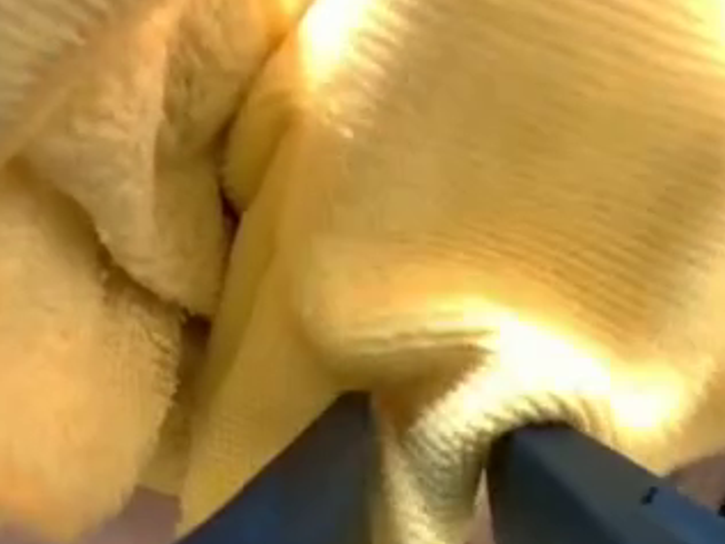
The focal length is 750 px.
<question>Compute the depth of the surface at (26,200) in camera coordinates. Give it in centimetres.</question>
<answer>Approx. 10.5 centimetres.</answer>
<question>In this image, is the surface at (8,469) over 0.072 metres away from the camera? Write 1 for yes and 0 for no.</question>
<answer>1</answer>
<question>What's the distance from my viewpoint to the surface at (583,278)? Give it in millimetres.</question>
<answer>Approx. 102 millimetres.</answer>
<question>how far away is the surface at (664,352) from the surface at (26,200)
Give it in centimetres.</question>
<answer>Approx. 9.2 centimetres.</answer>
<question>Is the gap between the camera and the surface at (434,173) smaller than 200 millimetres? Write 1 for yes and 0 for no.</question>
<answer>1</answer>
